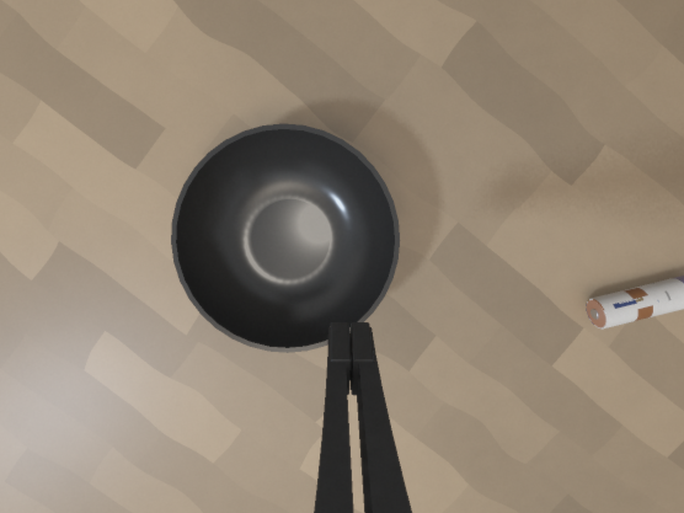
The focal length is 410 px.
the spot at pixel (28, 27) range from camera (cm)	25.7
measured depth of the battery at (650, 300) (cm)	26.8
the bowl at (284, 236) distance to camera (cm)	27.2
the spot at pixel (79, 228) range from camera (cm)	27.0
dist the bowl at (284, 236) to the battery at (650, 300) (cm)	24.0
